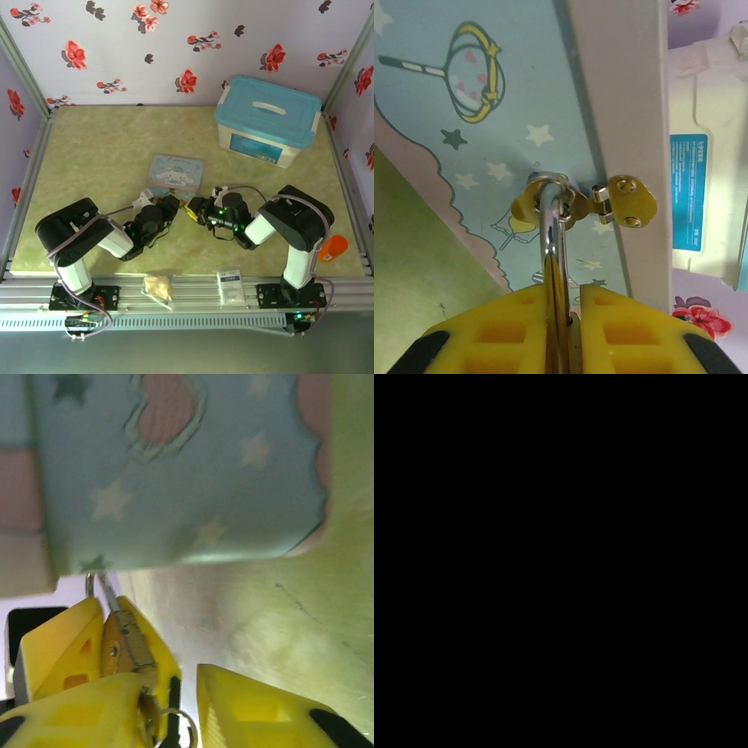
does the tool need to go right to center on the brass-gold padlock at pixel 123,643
No.
